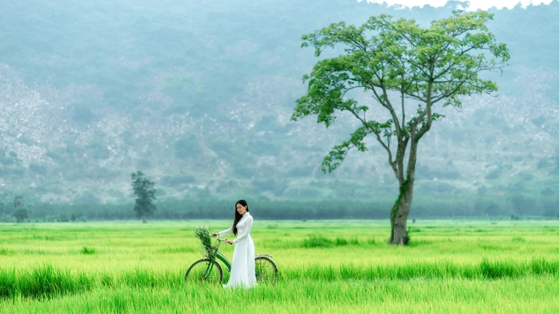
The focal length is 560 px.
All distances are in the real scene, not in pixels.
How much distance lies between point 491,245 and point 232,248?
13353 mm

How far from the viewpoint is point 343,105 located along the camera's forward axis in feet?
105

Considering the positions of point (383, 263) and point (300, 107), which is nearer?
point (383, 263)

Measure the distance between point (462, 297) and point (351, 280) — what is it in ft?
13.5

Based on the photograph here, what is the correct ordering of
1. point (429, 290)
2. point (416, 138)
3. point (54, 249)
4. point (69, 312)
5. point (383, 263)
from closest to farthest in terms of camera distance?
point (69, 312), point (429, 290), point (383, 263), point (54, 249), point (416, 138)

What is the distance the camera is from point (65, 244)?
30.5m

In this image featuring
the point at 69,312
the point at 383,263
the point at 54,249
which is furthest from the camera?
the point at 54,249

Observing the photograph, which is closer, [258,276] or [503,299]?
[503,299]

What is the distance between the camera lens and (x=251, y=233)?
48625 millimetres

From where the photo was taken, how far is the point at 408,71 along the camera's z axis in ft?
104

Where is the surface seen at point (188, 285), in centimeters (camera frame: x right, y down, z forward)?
(-204, 289, 1262)

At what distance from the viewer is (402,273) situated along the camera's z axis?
53.3 feet

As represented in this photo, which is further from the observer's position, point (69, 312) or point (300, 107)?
point (300, 107)

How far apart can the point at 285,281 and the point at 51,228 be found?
1863 inches

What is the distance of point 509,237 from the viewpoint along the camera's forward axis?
3800cm

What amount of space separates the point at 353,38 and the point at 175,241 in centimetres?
1591

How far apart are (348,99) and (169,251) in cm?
1339

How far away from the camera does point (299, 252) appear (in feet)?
78.9

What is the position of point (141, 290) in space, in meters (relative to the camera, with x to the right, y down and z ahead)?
(-3.03, 2.92, 12.31)

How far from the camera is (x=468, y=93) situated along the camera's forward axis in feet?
106

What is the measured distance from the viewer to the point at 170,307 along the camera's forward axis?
34.6 ft

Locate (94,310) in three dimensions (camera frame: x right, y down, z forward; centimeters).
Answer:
(-348, 290, 1060)

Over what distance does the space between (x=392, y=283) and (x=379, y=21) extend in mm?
20467
